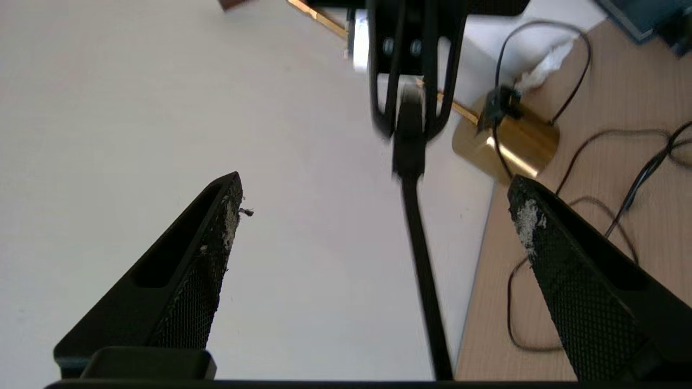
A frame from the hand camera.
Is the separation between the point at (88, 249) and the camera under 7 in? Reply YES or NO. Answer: NO.
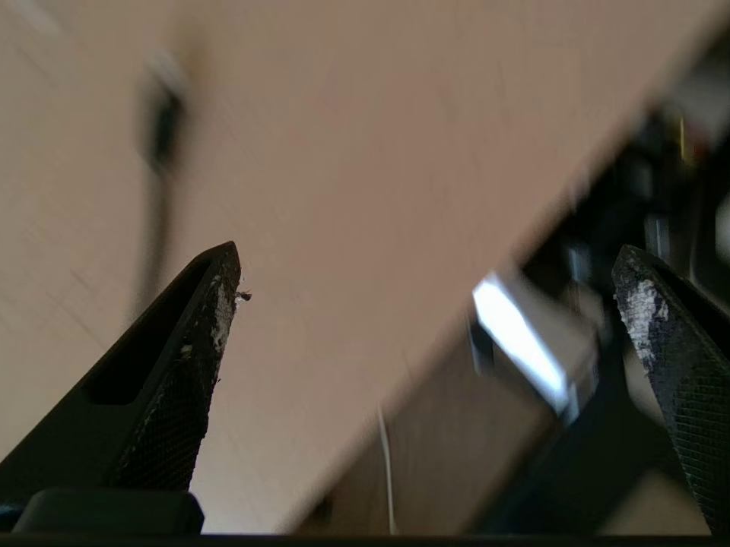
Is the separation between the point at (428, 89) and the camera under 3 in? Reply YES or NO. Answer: NO.
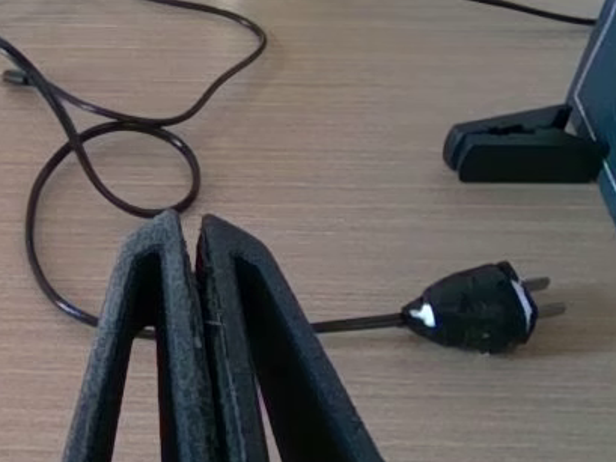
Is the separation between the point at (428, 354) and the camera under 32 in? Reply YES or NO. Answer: YES.
